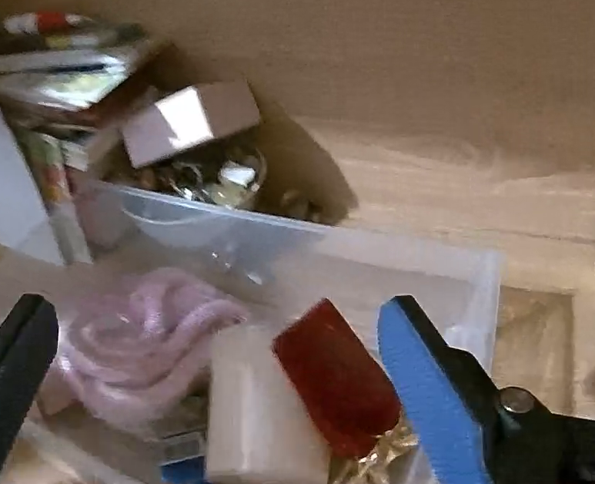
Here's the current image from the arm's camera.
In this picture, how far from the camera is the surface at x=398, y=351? Depth: 108 millimetres.
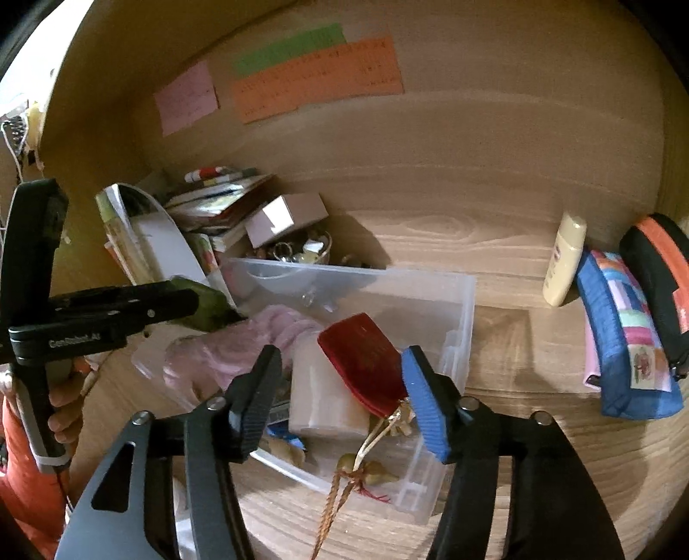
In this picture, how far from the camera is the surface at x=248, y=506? Depth: 140 millimetres.
